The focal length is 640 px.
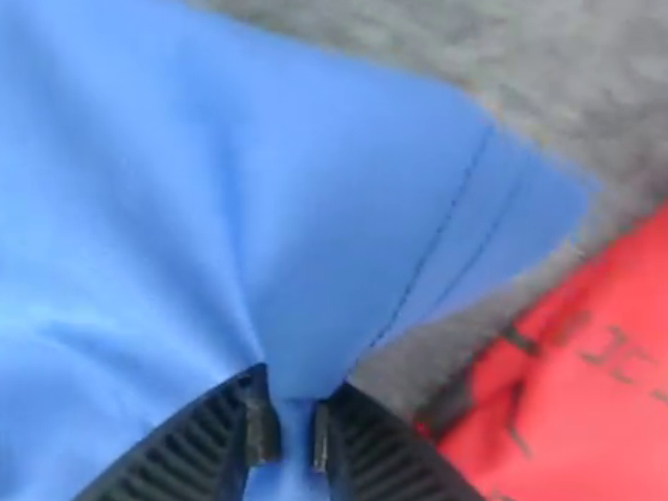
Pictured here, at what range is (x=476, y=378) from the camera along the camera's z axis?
7.07 inches

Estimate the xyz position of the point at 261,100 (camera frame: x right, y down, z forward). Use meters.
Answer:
(-0.016, -0.033, 0.144)

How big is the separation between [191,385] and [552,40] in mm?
125

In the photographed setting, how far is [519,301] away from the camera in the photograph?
0.176 meters

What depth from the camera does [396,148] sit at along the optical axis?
0.147 meters

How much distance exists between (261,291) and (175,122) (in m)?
0.045

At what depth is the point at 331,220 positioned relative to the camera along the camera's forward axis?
5.98 inches

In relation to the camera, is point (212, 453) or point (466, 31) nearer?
point (212, 453)

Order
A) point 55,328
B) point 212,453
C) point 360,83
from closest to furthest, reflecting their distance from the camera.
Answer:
point 212,453, point 360,83, point 55,328

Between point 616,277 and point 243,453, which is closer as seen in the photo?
point 243,453

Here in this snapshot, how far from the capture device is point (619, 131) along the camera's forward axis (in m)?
0.158

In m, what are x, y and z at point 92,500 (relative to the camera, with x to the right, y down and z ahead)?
(-0.034, 0.035, 0.087)

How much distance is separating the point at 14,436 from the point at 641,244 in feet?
0.589

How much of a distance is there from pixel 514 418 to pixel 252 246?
0.084 meters

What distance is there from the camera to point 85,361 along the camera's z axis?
17.4cm

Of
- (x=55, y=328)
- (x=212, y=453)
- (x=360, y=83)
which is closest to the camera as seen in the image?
(x=212, y=453)

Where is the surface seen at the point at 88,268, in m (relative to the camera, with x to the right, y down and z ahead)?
(-0.062, 0.005, 0.161)

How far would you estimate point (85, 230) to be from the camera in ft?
0.514

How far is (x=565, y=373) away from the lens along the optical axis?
0.540 feet

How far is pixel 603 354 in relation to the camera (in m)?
0.162

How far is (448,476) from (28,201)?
0.386ft
